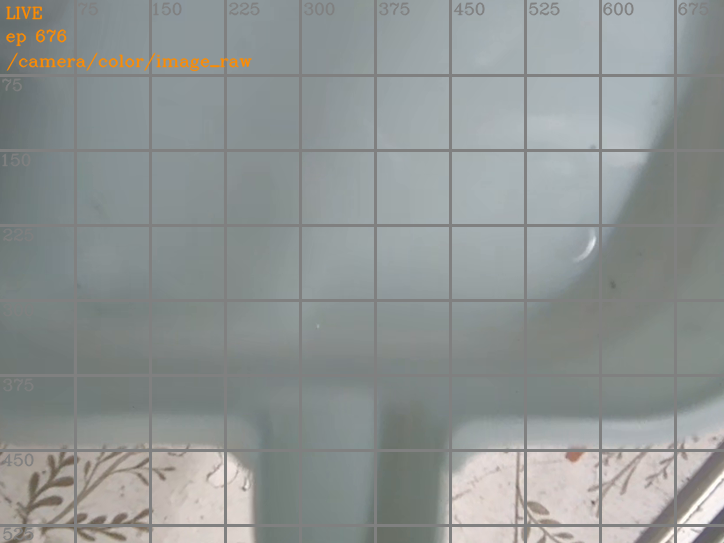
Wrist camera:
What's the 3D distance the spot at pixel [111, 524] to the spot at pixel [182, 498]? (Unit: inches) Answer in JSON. {"result_in": 0.9}
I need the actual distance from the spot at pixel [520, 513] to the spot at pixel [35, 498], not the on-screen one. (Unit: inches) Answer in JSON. {"result_in": 5.7}
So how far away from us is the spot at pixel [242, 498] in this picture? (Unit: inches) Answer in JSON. {"result_in": 6.6}
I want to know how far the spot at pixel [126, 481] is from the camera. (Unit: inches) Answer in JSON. {"result_in": 6.4}
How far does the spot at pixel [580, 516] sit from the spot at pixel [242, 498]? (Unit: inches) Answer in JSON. {"result_in": 4.1}
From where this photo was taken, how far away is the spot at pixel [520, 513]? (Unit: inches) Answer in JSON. {"result_in": 7.0}
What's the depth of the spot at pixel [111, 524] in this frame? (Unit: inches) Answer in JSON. {"result_in": 6.6}
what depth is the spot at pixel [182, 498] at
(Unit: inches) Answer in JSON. {"result_in": 6.6}
